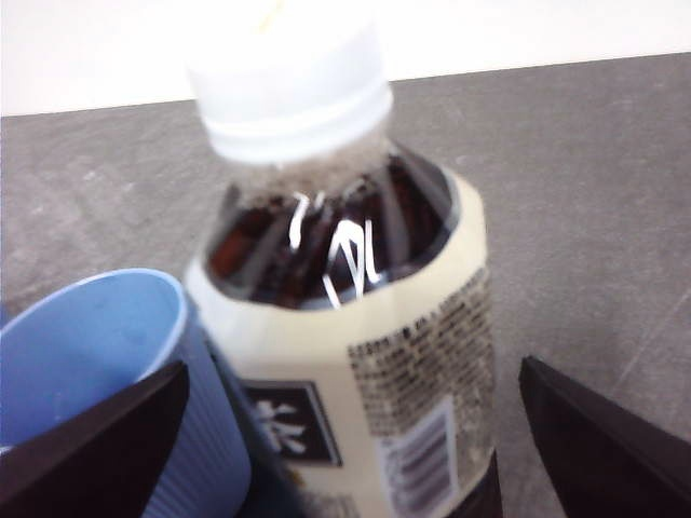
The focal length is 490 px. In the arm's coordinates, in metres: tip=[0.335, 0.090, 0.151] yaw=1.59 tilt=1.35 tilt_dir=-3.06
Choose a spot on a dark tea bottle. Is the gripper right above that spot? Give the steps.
Dark tea bottle: pixel (346, 313)
Spot straight below the gripper: (357, 374)
Offset right in the image ~ 0.008 m, ignoring height (the point only appears left of the landing spot because of the viewpoint)
Offset up in the image ~ -0.022 m, ignoring height (the point only appears above the landing spot because of the viewpoint)
Image right, in the arm's axes = (cos(yaw), sin(yaw)) = (cos(1.59), sin(1.59)) = (-0.019, 1.000)
Image up, in the arm's axes = (-sin(yaw), cos(yaw)) = (-1.000, -0.019)
Move = offset right * image right + offset up * image up = 0.008 * (-0.019, 1.000) + (-0.022) * (-1.000, -0.019) = (0.022, 0.008) m
Goal = tip + move = (0.335, 0.090) + (0.022, 0.008) = (0.357, 0.098) m
Distance to move = sqrt(0.022**2 + 0.008**2) = 0.023 m
Lined up (within 0.02 m)? 0.023 >= 0.02, so no
